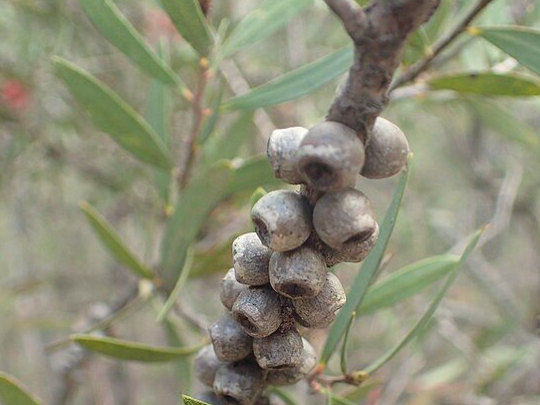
Need depth of the single seed capsule near (331, 157) from the camera.
Answer:
It's roughly 7.6 centimetres from the lens.
Please report the distance between the lens and the green leaf near (366, 272).
Answer:
It's 9.7 centimetres away.
How much does the green leaf near (366, 272) measure along its longest side?
Answer:
My estimate is 2.6 centimetres.
What is the true 3D distance from the single seed capsule near (331, 157) to the green leaf near (366, 272)?
Answer:
approx 2.4 centimetres
Let me know the depth of the cluster of woody fruits.
Answer:
8.2 centimetres.
